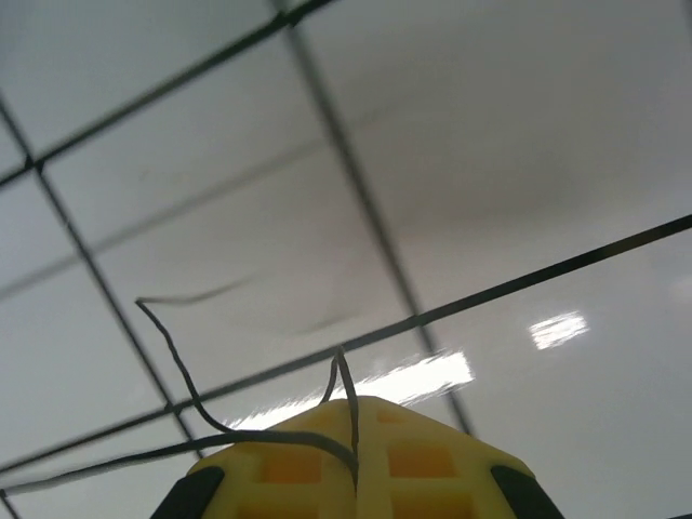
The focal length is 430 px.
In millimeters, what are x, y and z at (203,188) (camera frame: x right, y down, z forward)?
(-46, -25, 140)

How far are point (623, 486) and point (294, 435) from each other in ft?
0.445

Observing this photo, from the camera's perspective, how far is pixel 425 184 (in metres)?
0.130

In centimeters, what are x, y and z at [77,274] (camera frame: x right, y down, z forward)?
(-9.8, 0.4, 15.4)

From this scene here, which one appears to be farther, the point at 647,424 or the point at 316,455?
the point at 647,424

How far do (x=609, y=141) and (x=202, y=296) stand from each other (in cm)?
13.7

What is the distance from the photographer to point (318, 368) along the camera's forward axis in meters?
0.150

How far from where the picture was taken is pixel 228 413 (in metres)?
0.160

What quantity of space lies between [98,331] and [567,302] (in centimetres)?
16.4

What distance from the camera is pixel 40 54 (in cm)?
13.6

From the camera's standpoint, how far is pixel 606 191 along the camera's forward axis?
0.124m

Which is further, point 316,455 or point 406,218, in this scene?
point 406,218

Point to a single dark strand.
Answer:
[172,347]

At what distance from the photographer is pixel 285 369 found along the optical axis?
0.152 meters

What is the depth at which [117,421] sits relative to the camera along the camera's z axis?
6.61 inches

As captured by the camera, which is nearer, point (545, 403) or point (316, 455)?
point (316, 455)

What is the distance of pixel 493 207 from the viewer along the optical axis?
129 mm
